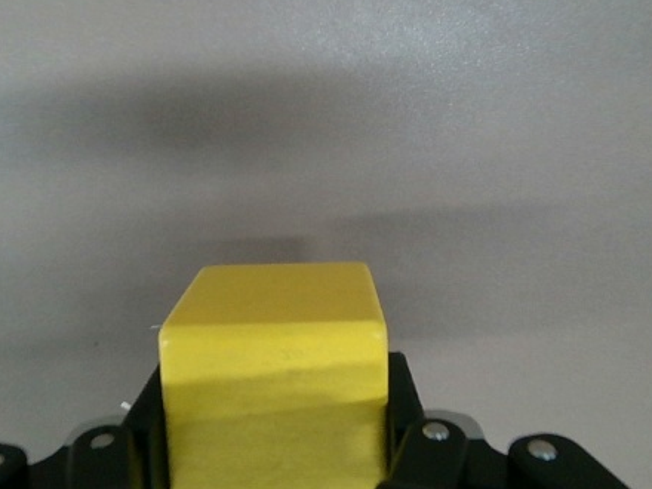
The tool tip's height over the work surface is 62 mm.
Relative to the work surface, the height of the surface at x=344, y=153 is 0 mm.
